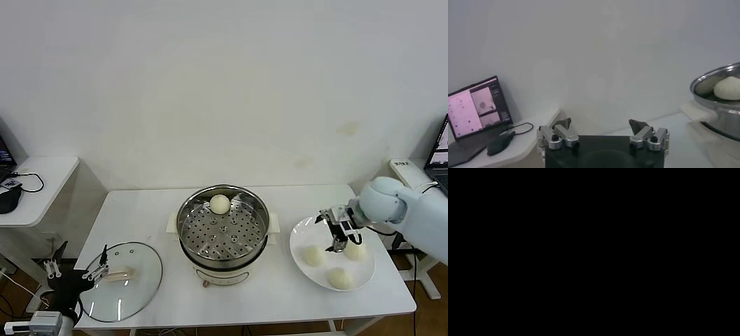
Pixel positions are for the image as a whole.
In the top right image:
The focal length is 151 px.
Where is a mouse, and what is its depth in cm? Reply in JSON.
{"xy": [500, 143], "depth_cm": 49.8}
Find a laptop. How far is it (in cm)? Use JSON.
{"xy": [477, 110], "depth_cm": 75.6}
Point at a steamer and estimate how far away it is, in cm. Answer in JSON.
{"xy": [727, 117], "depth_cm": 28.2}
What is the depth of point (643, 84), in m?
0.686
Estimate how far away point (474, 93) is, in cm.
74.9
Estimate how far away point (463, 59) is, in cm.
74.9
